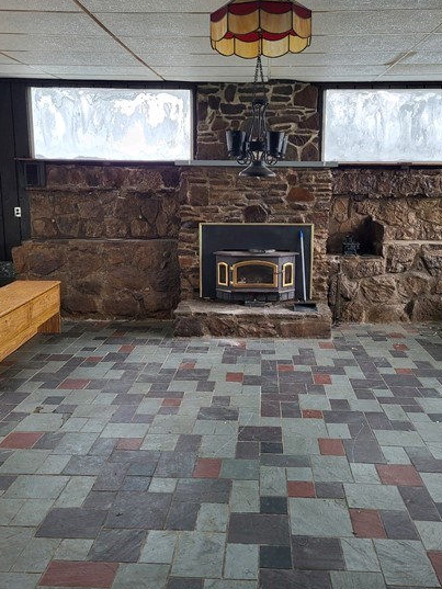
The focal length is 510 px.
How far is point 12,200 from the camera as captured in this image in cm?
564

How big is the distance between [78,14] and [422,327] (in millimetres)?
4343

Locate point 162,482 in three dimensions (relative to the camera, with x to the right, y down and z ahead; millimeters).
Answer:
(-298, 965, 2665)

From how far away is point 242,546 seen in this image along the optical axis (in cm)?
220

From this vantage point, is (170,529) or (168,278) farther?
(168,278)

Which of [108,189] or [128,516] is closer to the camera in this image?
[128,516]

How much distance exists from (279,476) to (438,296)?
3.63m

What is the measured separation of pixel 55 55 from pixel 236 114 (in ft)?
6.26

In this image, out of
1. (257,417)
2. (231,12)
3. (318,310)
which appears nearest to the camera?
(231,12)

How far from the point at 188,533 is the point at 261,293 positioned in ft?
10.5

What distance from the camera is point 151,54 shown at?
403cm

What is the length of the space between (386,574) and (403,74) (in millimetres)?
4337

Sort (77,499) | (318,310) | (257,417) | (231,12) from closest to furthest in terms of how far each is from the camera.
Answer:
(231,12) → (77,499) → (257,417) → (318,310)

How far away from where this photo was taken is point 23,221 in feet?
18.7

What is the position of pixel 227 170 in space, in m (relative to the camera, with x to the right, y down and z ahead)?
(0.07, -1.29, 5.25)

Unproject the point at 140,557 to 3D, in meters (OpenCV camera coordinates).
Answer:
(-0.33, 1.09, 2.15)

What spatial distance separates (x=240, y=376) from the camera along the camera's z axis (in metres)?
4.08

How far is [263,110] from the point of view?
3546 mm

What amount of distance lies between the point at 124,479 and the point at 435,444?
1.79m

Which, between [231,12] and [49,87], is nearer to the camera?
[231,12]

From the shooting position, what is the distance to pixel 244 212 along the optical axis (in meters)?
5.33

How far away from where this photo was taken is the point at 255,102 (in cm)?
350

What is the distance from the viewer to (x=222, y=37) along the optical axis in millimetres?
2200
